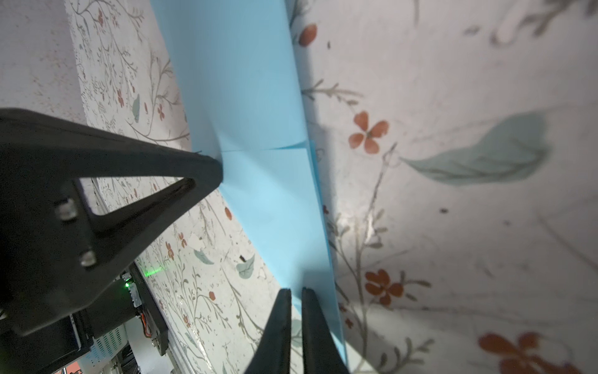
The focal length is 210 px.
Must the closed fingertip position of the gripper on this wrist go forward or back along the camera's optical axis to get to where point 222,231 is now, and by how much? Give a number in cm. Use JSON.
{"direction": "forward", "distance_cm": 4.4}

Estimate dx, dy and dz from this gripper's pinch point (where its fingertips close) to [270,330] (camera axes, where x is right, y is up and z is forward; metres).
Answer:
(-0.008, 0.005, -0.026)

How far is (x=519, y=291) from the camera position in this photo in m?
0.051

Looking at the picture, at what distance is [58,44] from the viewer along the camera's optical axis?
36.9 centimetres

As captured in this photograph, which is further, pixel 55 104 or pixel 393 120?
pixel 55 104

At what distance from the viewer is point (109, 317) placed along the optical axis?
0.971 ft

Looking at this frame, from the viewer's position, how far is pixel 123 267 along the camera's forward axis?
92 mm

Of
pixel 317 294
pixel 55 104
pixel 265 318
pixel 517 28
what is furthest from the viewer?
pixel 55 104

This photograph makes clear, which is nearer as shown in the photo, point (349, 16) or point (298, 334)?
point (349, 16)

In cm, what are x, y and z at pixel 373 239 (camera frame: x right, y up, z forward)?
(2.6, -1.9, 7.2)

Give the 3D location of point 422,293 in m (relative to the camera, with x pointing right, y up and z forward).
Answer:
(0.039, -0.033, 0.065)

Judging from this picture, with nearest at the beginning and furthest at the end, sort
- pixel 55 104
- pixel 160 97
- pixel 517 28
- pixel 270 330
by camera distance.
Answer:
pixel 517 28 < pixel 270 330 < pixel 160 97 < pixel 55 104

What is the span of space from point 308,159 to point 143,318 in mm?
394

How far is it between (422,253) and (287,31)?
82mm

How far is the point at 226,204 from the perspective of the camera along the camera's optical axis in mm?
129

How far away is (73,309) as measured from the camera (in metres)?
0.080

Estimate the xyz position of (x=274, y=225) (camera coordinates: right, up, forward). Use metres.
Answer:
(-0.011, -0.020, 0.102)

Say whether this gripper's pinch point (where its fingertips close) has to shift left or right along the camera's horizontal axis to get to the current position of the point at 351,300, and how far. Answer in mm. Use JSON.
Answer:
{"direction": "right", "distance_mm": 22}

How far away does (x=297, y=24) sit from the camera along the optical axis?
0.074 m

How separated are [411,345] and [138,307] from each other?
1.304 feet

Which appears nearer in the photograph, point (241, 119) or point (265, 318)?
point (241, 119)

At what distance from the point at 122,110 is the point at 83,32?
0.149m

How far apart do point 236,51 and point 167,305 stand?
30.2cm

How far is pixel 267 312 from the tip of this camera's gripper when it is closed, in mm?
40

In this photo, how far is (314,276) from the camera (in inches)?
3.58

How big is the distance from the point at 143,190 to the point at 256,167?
0.208 m

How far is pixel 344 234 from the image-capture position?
7.9 cm
